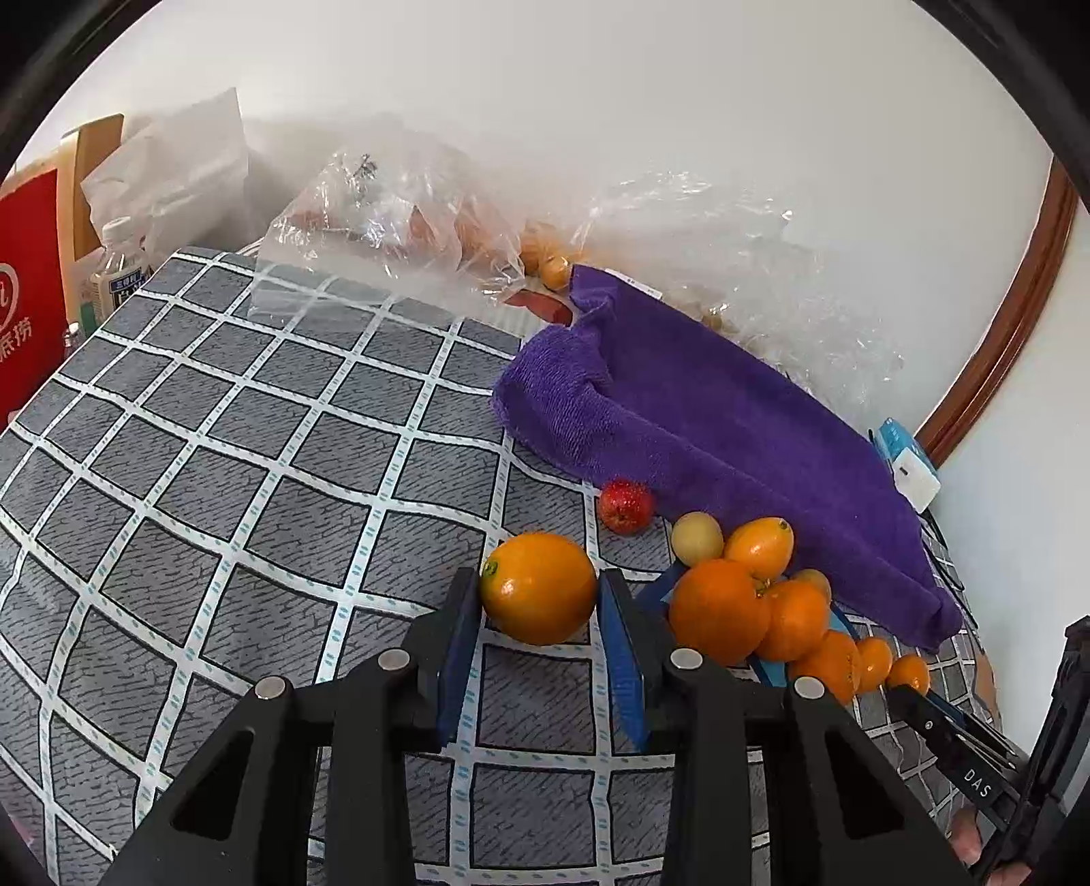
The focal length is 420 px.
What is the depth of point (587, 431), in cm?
17.7
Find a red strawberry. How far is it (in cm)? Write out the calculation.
Location: (626, 506)
Opposite edges: (598, 498), (653, 516)
Apparent size = √((653 − 598)² + (516 − 498)²) = 58 px
Real size ≈ 2.5 cm
Distance from the camera = focal length × real size ÷ apparent size = 420 × 2.5 ÷ 58 = 18.1 cm
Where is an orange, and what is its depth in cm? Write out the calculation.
Location: (539, 585)
Opposite edges: (538, 533), (538, 644)
Apparent size = 644 − 533 = 111 px
Real size ≈ 3.1 cm
Distance from the camera = focal length × real size ÷ apparent size = 420 × 3.1 ÷ 111 = 11.7 cm
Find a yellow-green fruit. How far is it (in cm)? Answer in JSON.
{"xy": [698, 536], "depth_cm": 17.0}
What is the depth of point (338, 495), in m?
0.138
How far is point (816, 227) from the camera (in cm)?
35.2
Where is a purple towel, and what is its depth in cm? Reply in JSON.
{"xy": [637, 392], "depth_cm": 25.8}
